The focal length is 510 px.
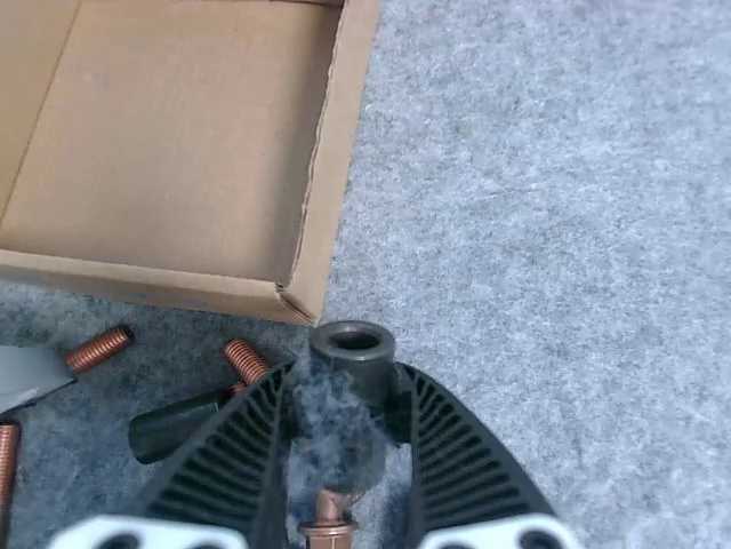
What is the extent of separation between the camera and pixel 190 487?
0.277 feet

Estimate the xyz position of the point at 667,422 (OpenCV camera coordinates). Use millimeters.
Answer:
(100, 51, 178)

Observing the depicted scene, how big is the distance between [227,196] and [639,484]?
0.188 meters

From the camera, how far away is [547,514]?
3.15 inches

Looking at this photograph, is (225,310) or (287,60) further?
(287,60)

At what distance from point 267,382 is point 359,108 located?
13.8 centimetres

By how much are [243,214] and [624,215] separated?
151 mm

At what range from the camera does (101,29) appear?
24.7 centimetres

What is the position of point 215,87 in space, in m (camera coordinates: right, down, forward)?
(-0.073, -0.084, 0.232)

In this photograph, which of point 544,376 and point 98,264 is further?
point 544,376

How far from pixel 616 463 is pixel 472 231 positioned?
9.6 centimetres

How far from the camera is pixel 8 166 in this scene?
0.223 metres

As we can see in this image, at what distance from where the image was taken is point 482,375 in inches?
7.44

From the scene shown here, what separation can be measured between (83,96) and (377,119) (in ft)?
0.450

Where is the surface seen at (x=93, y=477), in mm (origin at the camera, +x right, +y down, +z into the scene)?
(-109, 77, 197)

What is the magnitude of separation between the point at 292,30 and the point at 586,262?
16.3 cm

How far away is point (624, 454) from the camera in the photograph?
17.7 centimetres

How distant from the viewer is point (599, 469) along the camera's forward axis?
177 mm

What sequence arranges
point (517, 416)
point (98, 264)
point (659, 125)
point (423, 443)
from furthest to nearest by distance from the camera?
point (659, 125)
point (517, 416)
point (98, 264)
point (423, 443)

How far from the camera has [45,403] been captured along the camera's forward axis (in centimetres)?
20.6

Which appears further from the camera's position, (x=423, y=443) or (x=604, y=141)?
(x=604, y=141)

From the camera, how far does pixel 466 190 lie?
20.7 centimetres

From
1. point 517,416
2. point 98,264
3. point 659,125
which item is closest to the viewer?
point 98,264
